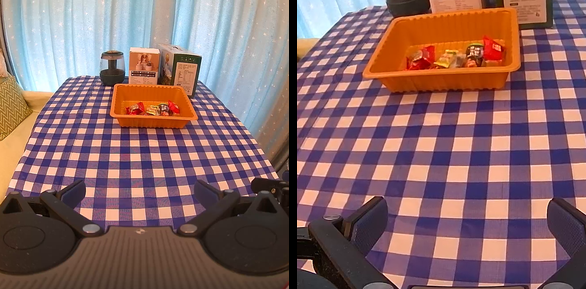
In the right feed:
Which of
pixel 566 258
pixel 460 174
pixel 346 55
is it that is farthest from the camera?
pixel 346 55

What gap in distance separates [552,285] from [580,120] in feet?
1.41

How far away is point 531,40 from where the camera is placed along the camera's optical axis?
23.85 inches

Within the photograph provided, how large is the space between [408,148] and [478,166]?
11.7 cm

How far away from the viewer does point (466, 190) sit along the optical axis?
0.40m

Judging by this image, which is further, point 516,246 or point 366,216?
point 516,246

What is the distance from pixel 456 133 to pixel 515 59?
15.1 centimetres

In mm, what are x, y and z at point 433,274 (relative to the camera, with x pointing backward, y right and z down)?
(-328, -11, 148)

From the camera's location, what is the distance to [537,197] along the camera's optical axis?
0.37 meters

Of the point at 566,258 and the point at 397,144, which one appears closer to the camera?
the point at 566,258

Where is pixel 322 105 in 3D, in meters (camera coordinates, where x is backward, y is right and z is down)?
(-0.601, -0.250, -0.078)

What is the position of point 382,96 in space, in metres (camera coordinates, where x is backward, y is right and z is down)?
(-0.579, -0.114, -0.091)

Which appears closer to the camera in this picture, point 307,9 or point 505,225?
point 505,225

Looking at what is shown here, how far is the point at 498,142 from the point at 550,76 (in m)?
0.18

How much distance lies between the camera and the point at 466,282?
314mm

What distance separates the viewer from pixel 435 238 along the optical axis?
0.36 m

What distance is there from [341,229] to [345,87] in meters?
0.58

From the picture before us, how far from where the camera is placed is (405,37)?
65.8 cm

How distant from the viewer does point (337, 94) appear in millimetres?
615

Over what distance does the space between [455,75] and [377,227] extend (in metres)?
0.42

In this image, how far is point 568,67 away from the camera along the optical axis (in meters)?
0.53

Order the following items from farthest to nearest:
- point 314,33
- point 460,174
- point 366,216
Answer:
point 314,33 > point 460,174 > point 366,216

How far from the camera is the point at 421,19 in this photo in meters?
0.63
